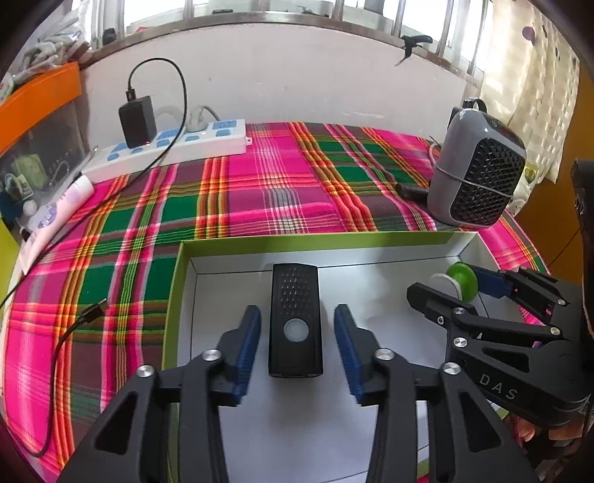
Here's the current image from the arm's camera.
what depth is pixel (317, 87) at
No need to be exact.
36 cm
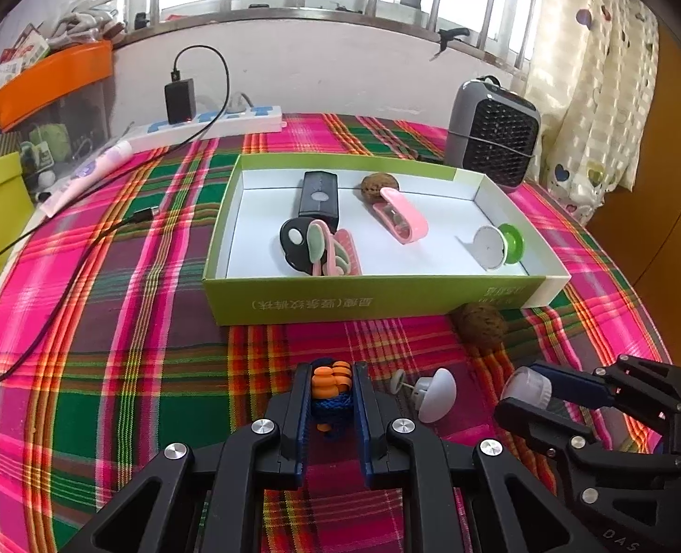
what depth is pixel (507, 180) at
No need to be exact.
29 cm
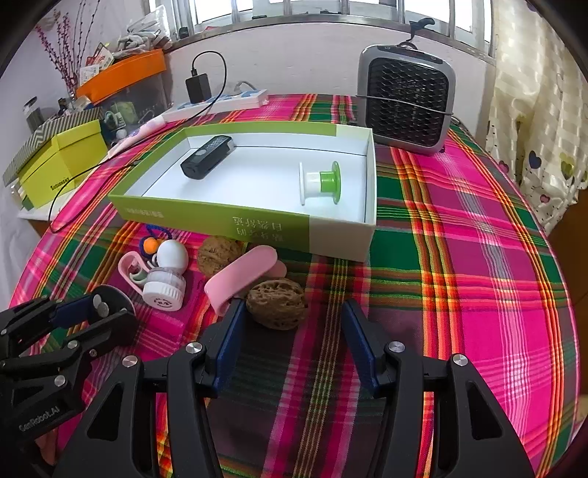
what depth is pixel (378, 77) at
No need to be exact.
18 cm
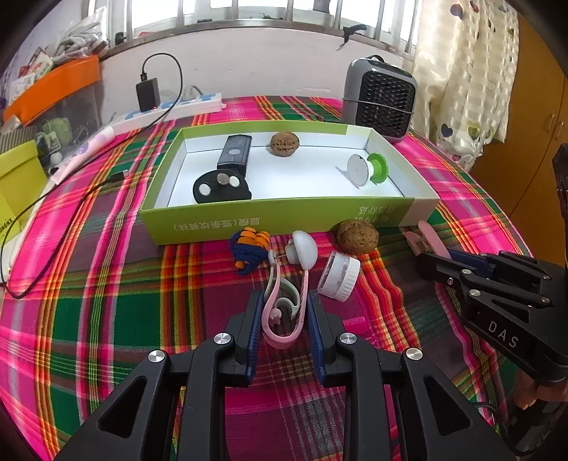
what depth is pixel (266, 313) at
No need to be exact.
11 cm
